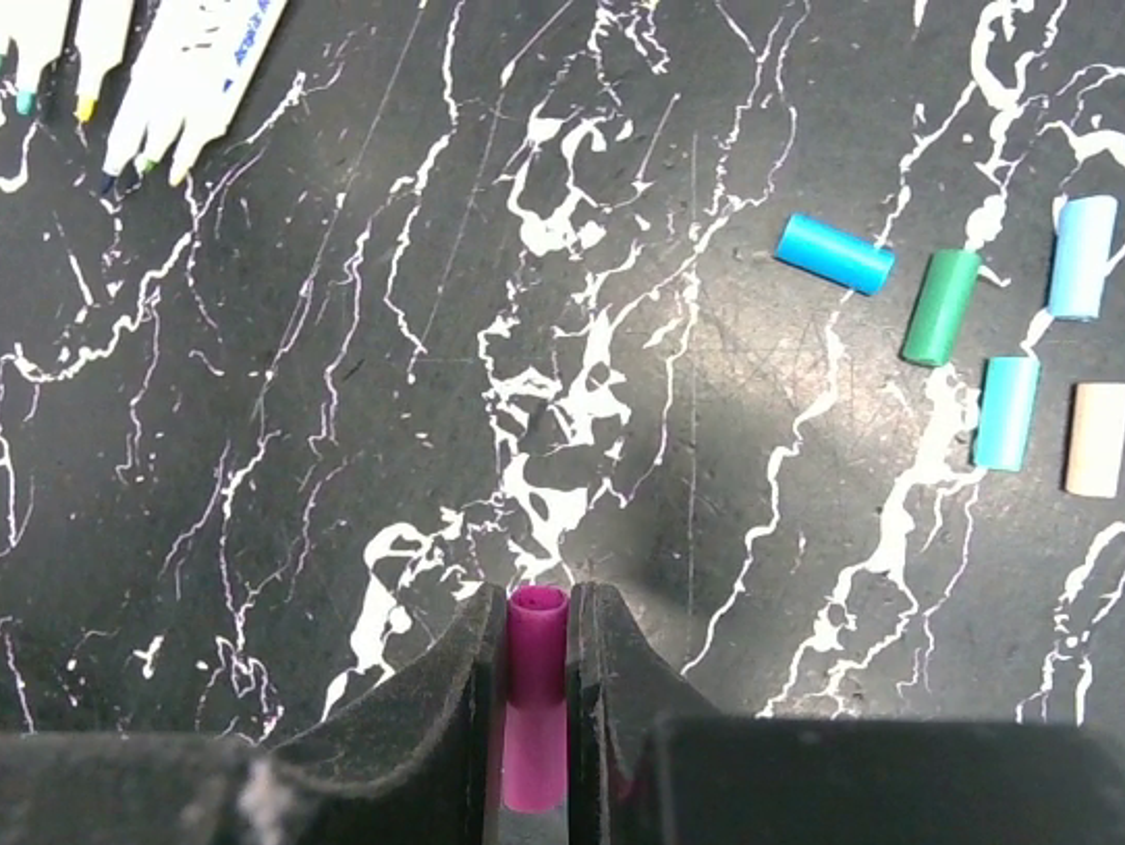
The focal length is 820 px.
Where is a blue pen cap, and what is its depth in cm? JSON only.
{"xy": [833, 254], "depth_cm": 22.2}
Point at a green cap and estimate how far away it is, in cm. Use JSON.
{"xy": [953, 268], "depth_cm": 21.6}
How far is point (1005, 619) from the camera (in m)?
0.233
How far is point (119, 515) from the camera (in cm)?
27.3
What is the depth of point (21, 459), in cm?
27.7
